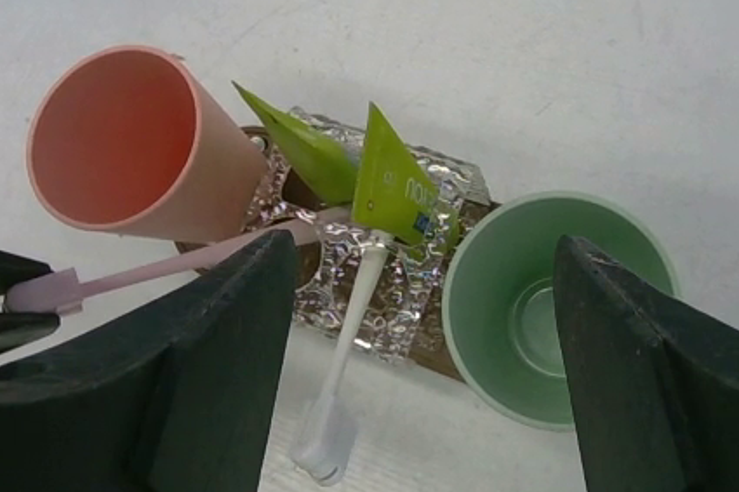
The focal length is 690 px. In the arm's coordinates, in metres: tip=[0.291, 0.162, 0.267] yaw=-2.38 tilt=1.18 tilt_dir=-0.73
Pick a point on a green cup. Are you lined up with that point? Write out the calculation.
Green cup: pixel (498, 296)
Going straight down, the gripper lands at: (506, 324)
Gap right in the picture ≈ -0.002 m
Gap up in the picture ≈ 0.013 m
Picture right, in the arm's axes = (cos(yaw), sin(yaw)) = (cos(-2.38), sin(-2.38)) = (-0.724, -0.690)
Picture up, in the arm's axes = (-sin(yaw), cos(yaw)) = (0.690, -0.724)
Move = gap right × picture right + gap up × picture up = -0.002 × (-0.724, -0.690) + 0.013 × (0.690, -0.724) = (0.010, -0.008) m
New position = tip + move = (0.291, 0.162) + (0.010, -0.008) = (0.301, 0.154) m
Length of the move = √(0.010² + (-0.008)²) = 0.013 m
Lined up (within 0.02 m)? 0.013 < 0.02, so yes
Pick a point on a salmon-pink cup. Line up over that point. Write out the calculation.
Salmon-pink cup: pixel (134, 150)
Going straight down, the gripper lands at: (506, 324)
Gap right in the picture ≈ -0.197 m
Gap up in the picture ≈ 0.091 m
Picture right, in the arm's axes = (cos(yaw), sin(yaw)) = (cos(-2.38), sin(-2.38)) = (-0.724, -0.690)
Picture up, in the arm's axes = (-sin(yaw), cos(yaw)) = (0.690, -0.724)
Move = gap right × picture right + gap up × picture up = -0.197 × (-0.724, -0.690) + 0.091 × (0.690, -0.724) = (0.205, 0.070) m
New position = tip + move = (0.291, 0.162) + (0.205, 0.070) = (0.496, 0.232) m
Length of the move = √(0.205² + 0.070²) = 0.217 m
Lined up before the move (within 0.02 m)? 0.217 ≥ 0.02, so no
